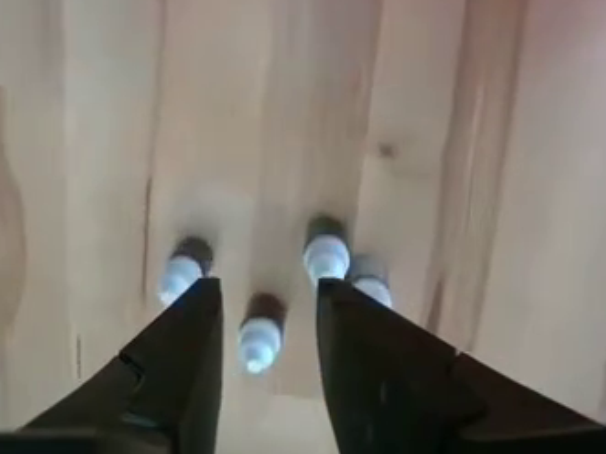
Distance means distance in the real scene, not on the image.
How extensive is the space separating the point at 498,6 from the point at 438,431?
0.212 m

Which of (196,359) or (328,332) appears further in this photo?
(328,332)

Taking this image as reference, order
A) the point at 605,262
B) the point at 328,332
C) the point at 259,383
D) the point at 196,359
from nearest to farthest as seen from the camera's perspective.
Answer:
1. the point at 196,359
2. the point at 328,332
3. the point at 605,262
4. the point at 259,383

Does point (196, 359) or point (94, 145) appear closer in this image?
point (196, 359)

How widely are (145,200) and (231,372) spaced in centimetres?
9.5

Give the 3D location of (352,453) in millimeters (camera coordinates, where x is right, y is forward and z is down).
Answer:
(7, 93, 34)

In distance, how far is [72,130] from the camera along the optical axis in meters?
0.260

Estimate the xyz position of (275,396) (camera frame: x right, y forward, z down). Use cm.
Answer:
(-1.4, 29.5, 8.3)

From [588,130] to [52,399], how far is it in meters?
0.282

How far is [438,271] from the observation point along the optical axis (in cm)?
27.2

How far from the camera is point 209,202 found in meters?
0.267

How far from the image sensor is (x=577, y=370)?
0.282 meters

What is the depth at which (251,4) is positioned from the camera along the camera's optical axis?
9.49 inches

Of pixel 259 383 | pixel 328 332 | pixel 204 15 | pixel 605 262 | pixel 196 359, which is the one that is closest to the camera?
pixel 196 359

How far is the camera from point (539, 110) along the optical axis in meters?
0.250

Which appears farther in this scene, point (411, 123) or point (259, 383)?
point (259, 383)

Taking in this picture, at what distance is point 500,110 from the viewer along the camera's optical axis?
250mm

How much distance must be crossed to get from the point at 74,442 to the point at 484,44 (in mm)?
240

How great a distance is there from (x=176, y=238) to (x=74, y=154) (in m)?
0.061

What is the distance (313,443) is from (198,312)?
234 mm

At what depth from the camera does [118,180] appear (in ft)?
0.871

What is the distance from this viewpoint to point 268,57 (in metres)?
0.247

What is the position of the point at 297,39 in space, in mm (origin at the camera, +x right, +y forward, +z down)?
(-3, 245, -77)
